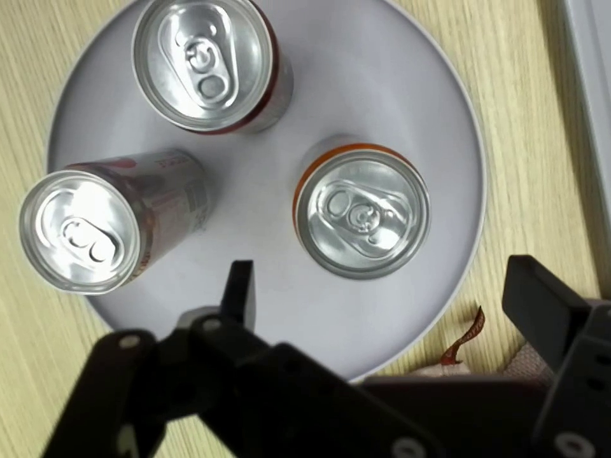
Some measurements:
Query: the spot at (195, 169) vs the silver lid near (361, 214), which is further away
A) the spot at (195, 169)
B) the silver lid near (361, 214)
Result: A)
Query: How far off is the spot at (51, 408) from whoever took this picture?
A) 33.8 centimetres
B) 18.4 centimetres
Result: A)
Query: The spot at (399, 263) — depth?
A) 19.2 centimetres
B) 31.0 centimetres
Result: A)
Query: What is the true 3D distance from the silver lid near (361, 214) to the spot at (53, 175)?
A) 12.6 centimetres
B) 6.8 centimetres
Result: A)
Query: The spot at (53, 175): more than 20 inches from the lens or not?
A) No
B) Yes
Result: A)
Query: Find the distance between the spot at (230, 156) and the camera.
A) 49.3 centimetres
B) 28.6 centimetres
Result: B)
